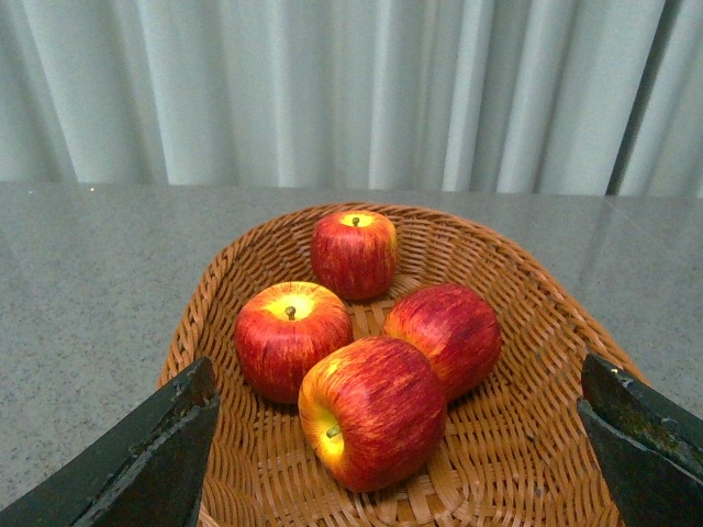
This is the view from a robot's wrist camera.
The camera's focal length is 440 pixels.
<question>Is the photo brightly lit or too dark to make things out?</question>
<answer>Well lit and clear</answer>
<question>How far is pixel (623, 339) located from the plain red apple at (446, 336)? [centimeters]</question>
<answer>19.8 centimetres or so.</answer>
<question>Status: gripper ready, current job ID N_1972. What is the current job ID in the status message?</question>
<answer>N_1972</answer>
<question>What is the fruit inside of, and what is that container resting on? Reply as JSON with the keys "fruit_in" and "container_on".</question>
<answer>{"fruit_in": "wicker basket", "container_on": "grey speckled surface"}</answer>
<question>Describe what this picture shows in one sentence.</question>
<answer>Four red and yellow apples sit in a brown wicker basket on a grey speckled surface, with a pale curtain behind and dark gripper fingers at the lower edges.</answer>
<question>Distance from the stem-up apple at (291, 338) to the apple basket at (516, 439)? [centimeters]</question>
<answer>~14.1 centimetres</answer>
